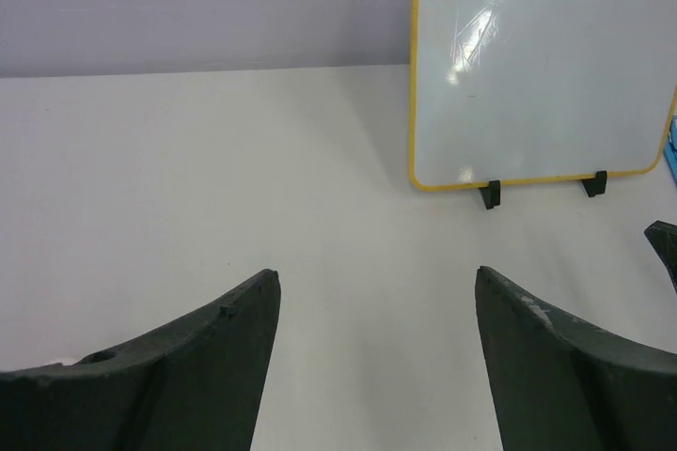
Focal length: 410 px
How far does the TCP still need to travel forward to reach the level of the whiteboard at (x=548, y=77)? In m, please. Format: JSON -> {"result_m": 0.338}
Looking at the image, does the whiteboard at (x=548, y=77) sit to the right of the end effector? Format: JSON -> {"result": true}
